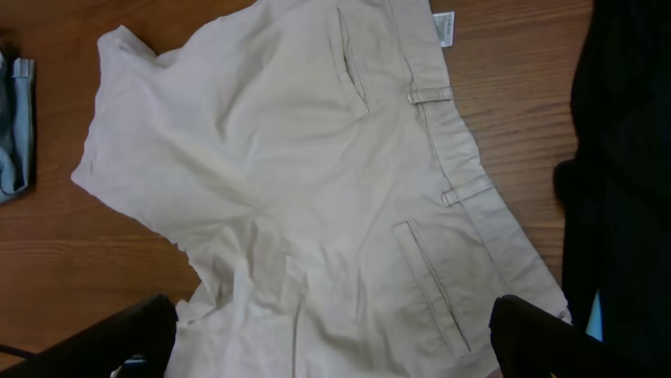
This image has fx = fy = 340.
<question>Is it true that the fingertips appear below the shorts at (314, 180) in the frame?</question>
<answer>Yep.</answer>
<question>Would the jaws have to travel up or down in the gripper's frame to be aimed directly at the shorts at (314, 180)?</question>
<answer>Go down.</answer>
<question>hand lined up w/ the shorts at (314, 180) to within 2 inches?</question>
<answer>nope</answer>
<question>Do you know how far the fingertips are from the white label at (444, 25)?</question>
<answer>Around 37.4 centimeters to the white label at (444, 25).</answer>
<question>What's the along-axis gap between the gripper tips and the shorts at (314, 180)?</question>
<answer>Roughly 30.2 centimeters.</answer>
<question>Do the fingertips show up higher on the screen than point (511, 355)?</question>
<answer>Yep.</answer>
